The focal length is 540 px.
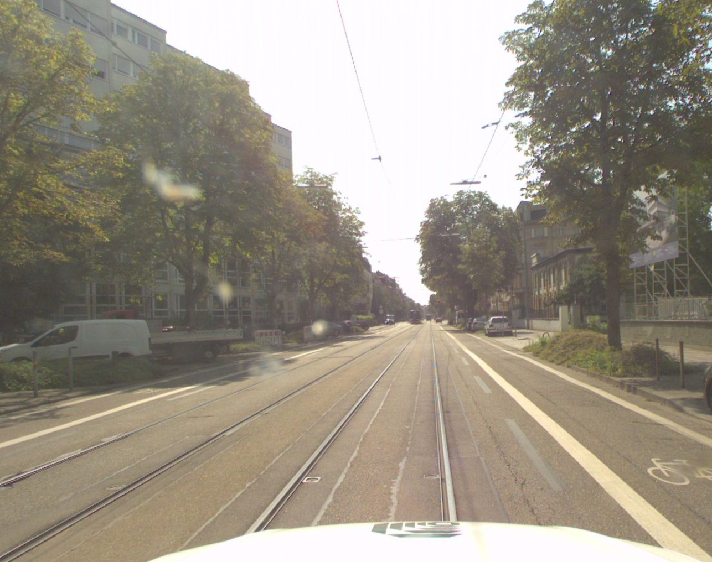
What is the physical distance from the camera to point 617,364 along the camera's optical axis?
12.6 m

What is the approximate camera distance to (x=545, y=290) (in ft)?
224

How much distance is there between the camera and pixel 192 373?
1803 cm

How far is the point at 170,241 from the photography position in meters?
24.5

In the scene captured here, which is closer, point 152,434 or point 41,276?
point 152,434

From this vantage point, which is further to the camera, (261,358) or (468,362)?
(261,358)

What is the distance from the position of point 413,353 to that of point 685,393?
13486mm

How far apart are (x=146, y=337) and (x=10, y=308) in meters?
5.91

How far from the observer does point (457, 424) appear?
7.52 meters

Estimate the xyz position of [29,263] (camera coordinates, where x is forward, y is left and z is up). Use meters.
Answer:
(17.92, 10.03, 0.48)

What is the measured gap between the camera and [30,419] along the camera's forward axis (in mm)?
10316

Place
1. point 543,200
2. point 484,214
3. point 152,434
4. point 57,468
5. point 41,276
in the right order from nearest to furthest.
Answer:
point 57,468
point 152,434
point 543,200
point 41,276
point 484,214

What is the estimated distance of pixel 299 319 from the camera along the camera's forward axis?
249 feet

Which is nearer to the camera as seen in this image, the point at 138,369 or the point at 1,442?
the point at 1,442

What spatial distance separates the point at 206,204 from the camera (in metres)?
22.4

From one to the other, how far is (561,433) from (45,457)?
6539 millimetres

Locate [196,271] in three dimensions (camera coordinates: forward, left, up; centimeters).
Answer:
(2779, 775, 36)

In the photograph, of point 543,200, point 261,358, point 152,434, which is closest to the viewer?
point 152,434

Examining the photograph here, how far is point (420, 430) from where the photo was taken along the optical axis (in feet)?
23.7

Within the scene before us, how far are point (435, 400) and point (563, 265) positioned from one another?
53356 millimetres

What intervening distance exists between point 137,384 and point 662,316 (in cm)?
2016

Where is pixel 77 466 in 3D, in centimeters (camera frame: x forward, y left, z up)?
(629, 311, -209)

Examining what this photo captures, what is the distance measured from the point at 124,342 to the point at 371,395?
10648 mm
